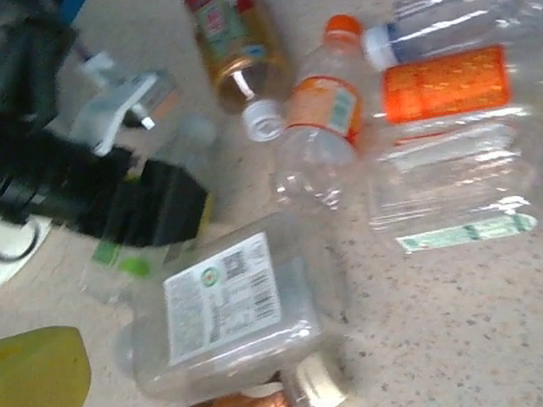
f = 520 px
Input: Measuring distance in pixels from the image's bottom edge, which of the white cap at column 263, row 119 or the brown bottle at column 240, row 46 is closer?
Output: The white cap.
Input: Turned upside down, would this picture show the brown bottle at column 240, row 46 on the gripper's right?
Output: Yes.
